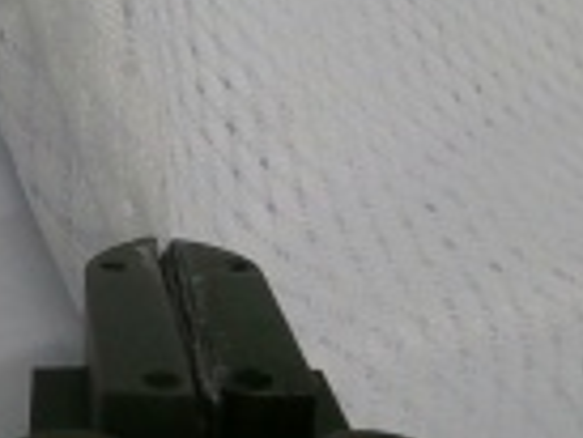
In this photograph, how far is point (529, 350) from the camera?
17.8 cm

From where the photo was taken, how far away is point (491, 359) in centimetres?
17.3

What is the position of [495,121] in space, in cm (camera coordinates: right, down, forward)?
(3.9, -1.9, 20.0)

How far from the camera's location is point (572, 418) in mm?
179

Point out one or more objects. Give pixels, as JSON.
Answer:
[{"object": "mesh bag", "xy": [487, 116]}]

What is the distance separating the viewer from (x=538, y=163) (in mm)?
202

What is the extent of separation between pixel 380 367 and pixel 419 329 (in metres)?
0.013

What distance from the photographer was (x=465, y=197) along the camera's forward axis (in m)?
0.186

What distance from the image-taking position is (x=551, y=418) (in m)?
0.177

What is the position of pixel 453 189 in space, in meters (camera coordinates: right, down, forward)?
(0.029, -0.005, 0.185)

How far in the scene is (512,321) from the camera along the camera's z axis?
178mm

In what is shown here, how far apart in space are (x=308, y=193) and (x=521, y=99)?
0.205 ft

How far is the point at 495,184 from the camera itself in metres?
0.192
